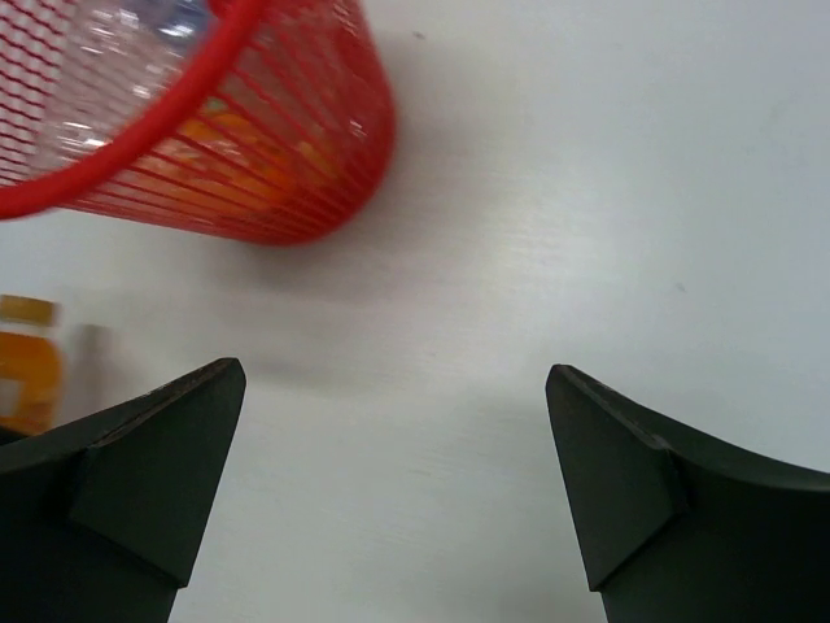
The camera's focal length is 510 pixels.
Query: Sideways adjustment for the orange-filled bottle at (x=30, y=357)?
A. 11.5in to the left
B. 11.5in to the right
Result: A. 11.5in to the left
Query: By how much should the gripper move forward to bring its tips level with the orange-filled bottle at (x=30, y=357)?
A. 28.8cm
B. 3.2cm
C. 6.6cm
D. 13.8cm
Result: D. 13.8cm
